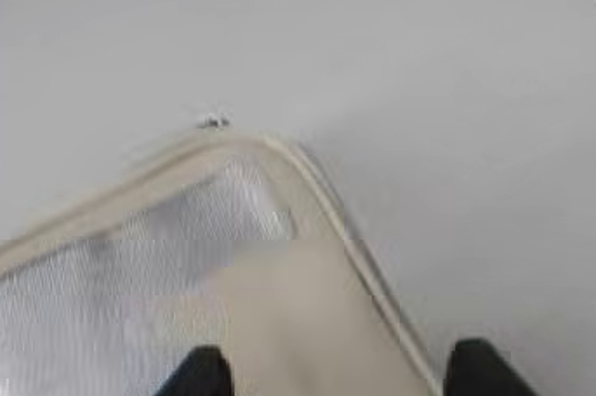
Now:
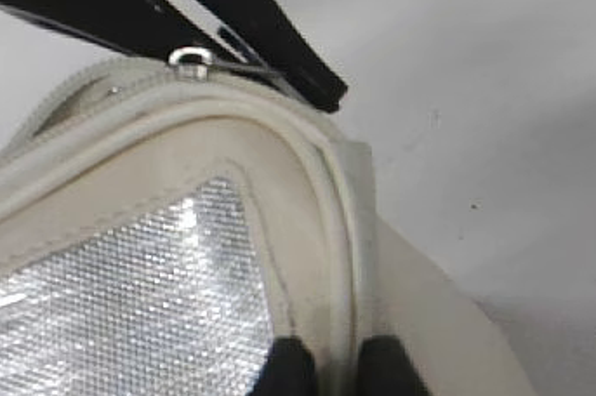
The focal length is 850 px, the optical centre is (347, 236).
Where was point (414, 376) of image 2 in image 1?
on the gripper
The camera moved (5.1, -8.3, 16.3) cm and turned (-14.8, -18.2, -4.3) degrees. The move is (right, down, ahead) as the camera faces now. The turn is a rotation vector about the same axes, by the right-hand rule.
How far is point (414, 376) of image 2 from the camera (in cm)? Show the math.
Same point in image 1: it moves with the camera, so can't triangulate
Estimated depth: about 10.6 cm
